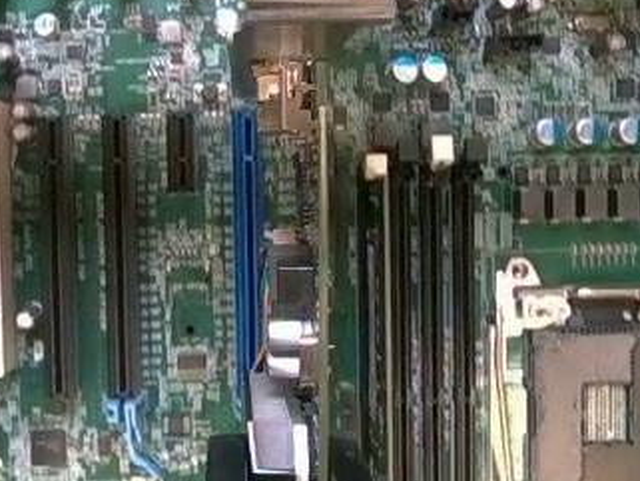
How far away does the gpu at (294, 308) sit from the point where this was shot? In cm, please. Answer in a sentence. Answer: In this image, the depth of the gpu at (294, 308) is roughly 14.8 centimeters.
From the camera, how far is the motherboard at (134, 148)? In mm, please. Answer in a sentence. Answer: The estimated depth of the motherboard at (134, 148) from the camera is 246 millimeters.
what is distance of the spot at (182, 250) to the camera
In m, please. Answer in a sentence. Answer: Looking through the camera, the spot at (182, 250) is about 0.251 meters away.
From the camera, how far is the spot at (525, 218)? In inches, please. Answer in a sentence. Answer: The spot at (525, 218) sits 10.2 inches from the camera.
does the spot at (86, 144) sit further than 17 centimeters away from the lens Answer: Yes
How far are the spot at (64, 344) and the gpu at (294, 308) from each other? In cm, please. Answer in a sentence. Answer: The straight-line distance between the spot at (64, 344) and the gpu at (294, 308) is 12.1 centimeters.
